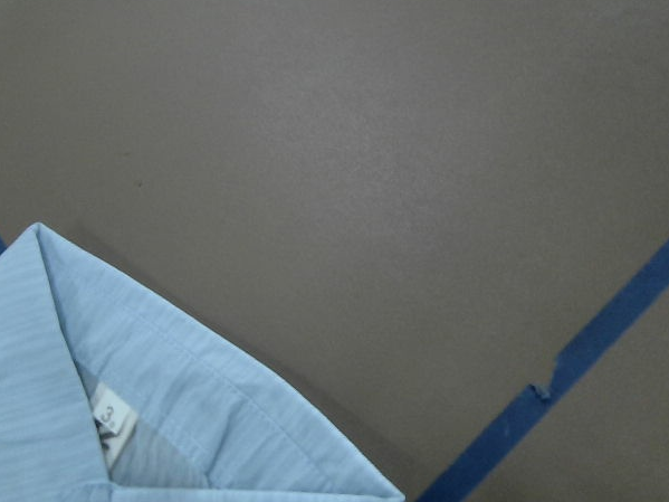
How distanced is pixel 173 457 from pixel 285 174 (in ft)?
0.40

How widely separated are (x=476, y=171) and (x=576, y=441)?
103 millimetres

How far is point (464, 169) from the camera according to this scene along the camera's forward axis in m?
0.21

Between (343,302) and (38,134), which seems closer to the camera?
(343,302)

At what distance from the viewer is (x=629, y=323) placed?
0.565 ft

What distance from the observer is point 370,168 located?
219 millimetres

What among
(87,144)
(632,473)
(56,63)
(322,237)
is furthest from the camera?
(56,63)

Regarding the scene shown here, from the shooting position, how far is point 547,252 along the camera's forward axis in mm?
187

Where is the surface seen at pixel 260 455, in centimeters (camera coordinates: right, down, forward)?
(-2.6, 7.2, 18.3)

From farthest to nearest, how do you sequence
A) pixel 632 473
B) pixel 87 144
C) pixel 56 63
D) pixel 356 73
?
pixel 56 63
pixel 87 144
pixel 356 73
pixel 632 473

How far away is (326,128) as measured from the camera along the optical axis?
0.761ft

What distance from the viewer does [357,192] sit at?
216 millimetres

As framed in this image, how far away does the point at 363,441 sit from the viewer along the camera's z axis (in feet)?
0.59

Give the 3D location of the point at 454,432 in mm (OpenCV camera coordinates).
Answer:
(40, 61, 174)

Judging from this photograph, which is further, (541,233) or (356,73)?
(356,73)

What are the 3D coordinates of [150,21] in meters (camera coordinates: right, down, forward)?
(-0.103, -0.127, 0.286)

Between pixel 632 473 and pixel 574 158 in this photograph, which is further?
pixel 574 158

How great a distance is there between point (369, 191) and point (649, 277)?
10.6 cm

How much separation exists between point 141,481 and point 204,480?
2.6 cm

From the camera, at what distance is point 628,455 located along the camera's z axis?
158 mm

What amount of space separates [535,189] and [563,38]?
7.2cm

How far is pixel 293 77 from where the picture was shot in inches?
9.73

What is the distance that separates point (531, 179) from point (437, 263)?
0.05m
